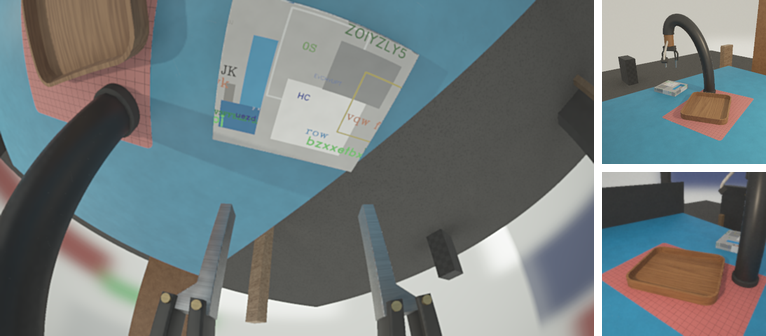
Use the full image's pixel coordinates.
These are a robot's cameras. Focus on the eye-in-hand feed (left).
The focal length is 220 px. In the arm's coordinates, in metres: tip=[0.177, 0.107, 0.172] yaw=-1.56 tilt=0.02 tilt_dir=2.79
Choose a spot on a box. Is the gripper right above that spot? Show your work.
Box: pixel (304, 82)
Going straight down, the gripper lands at: (298, 95)
Offset right in the picture ≈ 0.006 m
Offset up in the picture ≈ 0.015 m
Picture right, in the arm's axes = (cos(yaw), sin(yaw)) = (cos(-1.56), sin(-1.56)) = (0.011, -1.000)
Picture up, in the arm's axes = (-sin(yaw), cos(yaw)) = (1.000, 0.011)
Move = offset right · picture right + offset up · picture up = 0.006 · (0.011, -1.000) + 0.015 · (1.000, 0.011) = (0.015, -0.006) m
New position = tip + move = (0.177, 0.107) + (0.015, -0.006) = (0.192, 0.101) m
Length of the move = √(0.015² + (-0.006)²) = 0.016 m
Lined up (within 0.02 m)? 0.016 < 0.02, so yes
